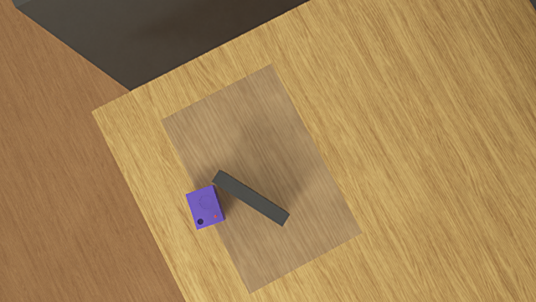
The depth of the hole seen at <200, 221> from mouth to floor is 14 mm.
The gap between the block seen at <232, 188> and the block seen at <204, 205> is 7 mm.
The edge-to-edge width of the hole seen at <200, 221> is 12 mm.
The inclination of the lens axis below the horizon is 85°.
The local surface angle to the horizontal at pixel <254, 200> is 0°.
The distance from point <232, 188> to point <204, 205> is 89 mm.
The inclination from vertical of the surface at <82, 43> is 0°.
